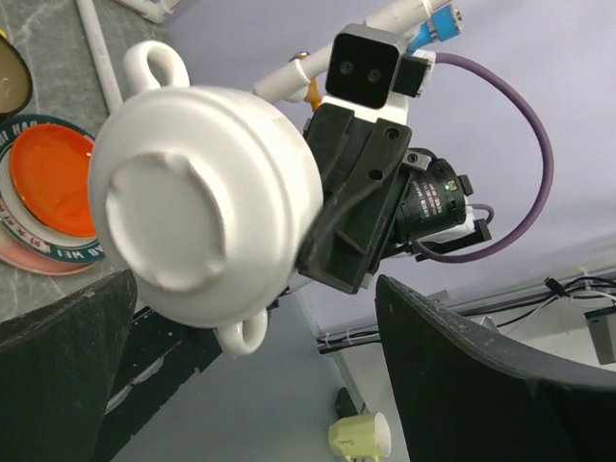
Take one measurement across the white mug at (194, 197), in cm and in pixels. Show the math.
Physical size ≈ 9.8 cm
Endpoints: (92, 153), (301, 243)
Size in the image = √((301 - 92)² + (243 - 153)²) = 228 px
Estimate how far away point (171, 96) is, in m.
0.163
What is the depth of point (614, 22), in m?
0.665
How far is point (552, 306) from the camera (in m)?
0.901
